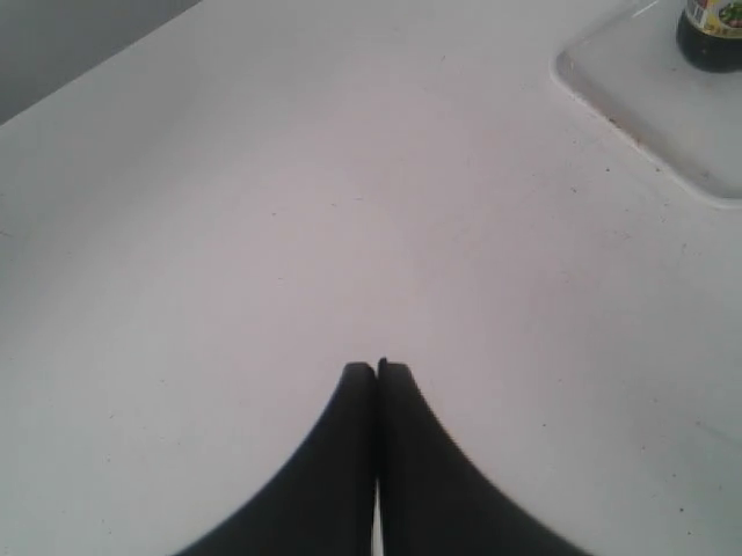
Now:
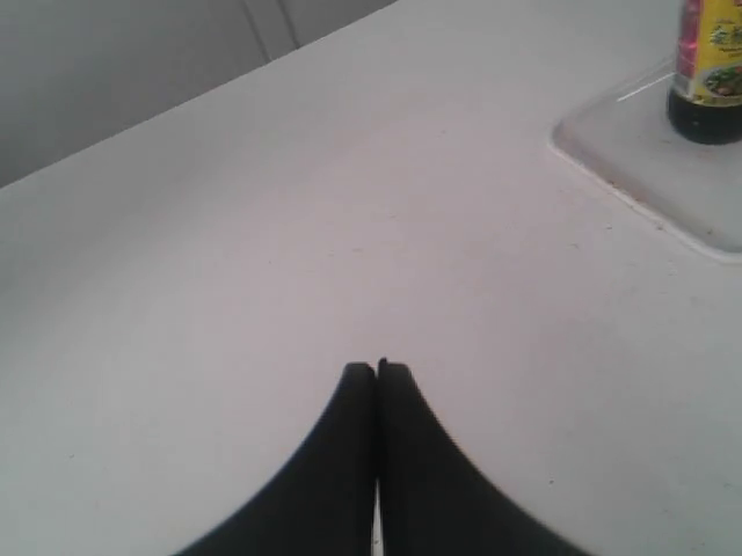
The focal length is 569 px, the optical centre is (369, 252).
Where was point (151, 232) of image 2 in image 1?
[155, 180]
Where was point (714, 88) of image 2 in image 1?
[727, 20]
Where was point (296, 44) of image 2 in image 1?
out of view
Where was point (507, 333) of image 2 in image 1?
[507, 284]
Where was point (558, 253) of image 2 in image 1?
[557, 199]
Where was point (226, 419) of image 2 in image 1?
[252, 372]
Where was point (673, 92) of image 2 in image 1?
[684, 17]
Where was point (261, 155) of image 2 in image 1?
[255, 90]
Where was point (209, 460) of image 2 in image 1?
[241, 410]
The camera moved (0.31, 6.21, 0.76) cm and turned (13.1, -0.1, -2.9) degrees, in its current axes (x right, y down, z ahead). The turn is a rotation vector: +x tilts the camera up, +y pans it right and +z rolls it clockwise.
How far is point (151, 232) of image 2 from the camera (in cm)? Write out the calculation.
Match in image 1: (155, 180)
Lens distortion: small
Corrected for the turn = (155, 180) rotated by (-13.1, 0.1, 2.9) degrees = (158, 300)
Shift in y = 300 − 232 = 68 px
Pixels from centre = 300 − 252 = 48 px
Depth = (focal length × move down − pixels from centre × move ahead) ÷ shift = (569 × 6.21 − 48 × 0.76) ÷ 68 = (3533.49 − 36.48) ÷ 68 = 3497.01 ÷ 68 = 51.4 cm
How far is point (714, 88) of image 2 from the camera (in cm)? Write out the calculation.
Match in image 1: (727, 20)
Lens distortion: small
Corrected for the turn = (727, 20) rotated by (-13.1, 0.1, 2.9) degrees = (715, 178)
Shift in y = 178 − 88 = 90 px
Pixels from centre = 178 − 252 = -74 px
Depth = (focal length × move down − pixels from centre × move ahead) ÷ shift = (569 × 6.21 − (-74) × 0.76) ÷ 90 = (3533.49 − (-56.24)) ÷ 90 = 3589.73 ÷ 90 = 39.9 cm
